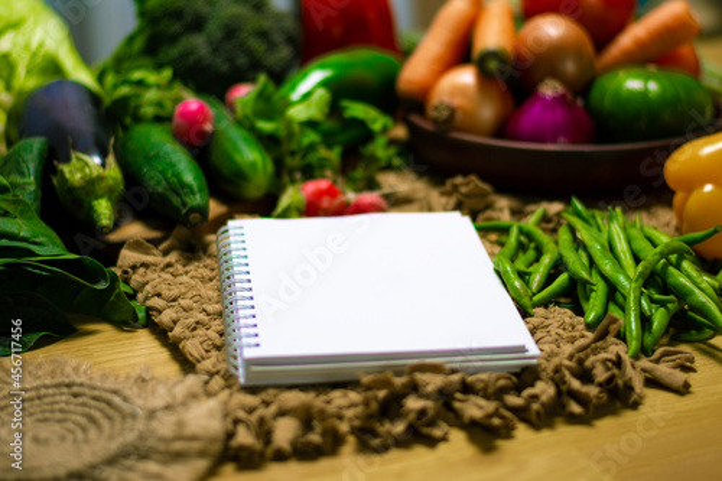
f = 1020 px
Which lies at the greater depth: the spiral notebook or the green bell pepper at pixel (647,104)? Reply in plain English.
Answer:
The green bell pepper, by depth.
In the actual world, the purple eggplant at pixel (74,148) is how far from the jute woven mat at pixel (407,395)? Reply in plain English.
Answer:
29.5 centimeters
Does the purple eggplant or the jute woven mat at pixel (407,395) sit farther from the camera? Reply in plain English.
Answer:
The farther one is the purple eggplant.
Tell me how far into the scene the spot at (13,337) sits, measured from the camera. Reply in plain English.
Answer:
Maybe 60.0 centimeters.
